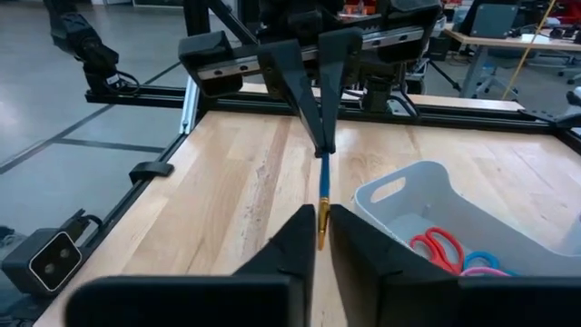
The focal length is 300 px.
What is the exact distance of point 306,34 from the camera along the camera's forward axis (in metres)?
0.207

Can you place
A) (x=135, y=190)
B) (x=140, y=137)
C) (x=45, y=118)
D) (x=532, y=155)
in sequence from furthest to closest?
(x=45, y=118) > (x=140, y=137) > (x=532, y=155) > (x=135, y=190)

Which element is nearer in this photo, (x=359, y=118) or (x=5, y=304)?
(x=5, y=304)

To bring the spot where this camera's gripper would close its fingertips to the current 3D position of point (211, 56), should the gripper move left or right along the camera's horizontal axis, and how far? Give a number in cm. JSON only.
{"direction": "left", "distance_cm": 6.9}

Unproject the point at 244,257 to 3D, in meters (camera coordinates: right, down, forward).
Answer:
(-0.053, 0.101, 0.324)

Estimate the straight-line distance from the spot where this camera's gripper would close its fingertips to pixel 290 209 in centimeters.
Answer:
28.5

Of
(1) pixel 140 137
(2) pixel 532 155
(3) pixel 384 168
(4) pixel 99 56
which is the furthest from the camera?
(1) pixel 140 137

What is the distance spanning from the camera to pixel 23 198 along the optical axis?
1.657 meters

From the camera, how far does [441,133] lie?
58.4cm

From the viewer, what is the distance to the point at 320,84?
196 mm

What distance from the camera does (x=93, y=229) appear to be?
1.200 ft

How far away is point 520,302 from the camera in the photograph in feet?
0.115

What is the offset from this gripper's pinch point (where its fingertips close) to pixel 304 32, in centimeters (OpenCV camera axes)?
(-0.2, -11.2, 9.7)

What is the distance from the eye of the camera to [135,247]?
329 mm

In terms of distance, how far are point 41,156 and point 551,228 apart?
8.667ft

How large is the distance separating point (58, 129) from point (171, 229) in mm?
2673

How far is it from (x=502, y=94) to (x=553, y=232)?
3458 millimetres

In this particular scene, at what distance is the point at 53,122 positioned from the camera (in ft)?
8.019

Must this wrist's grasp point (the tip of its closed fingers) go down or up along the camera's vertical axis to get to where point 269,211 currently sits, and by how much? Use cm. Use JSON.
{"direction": "down", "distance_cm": 4.1}

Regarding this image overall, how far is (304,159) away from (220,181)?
14.2 centimetres

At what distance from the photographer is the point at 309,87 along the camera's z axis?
0.195m

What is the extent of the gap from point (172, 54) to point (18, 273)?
13.643ft

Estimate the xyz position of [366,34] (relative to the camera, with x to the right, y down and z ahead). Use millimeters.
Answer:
(53, -95, 212)

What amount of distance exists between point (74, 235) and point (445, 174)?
410mm

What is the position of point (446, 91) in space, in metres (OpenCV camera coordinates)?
(1.655, -0.802, 3.149)

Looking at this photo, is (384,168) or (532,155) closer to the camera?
(384,168)

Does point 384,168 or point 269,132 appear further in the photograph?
point 269,132
